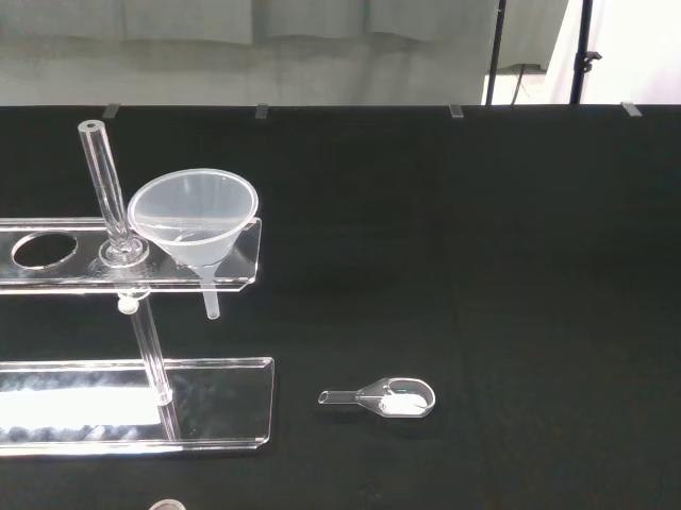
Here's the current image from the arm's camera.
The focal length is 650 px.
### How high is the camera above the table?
0.496 m

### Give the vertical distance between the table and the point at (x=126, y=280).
0.179 m

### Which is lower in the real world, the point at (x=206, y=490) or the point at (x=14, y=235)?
The point at (x=206, y=490)

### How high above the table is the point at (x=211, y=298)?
0.140 m

